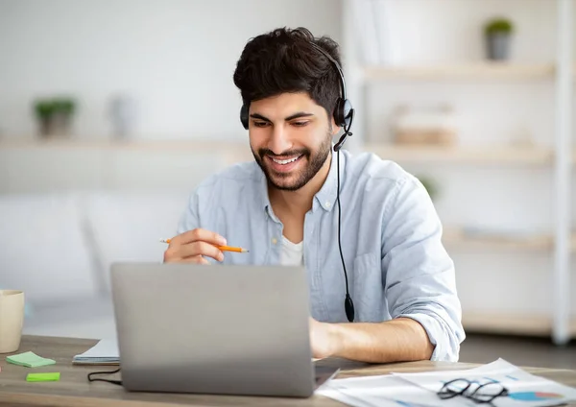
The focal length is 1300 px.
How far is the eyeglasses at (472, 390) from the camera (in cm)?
168.4
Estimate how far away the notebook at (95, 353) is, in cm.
186.9
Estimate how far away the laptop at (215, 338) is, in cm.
165.3
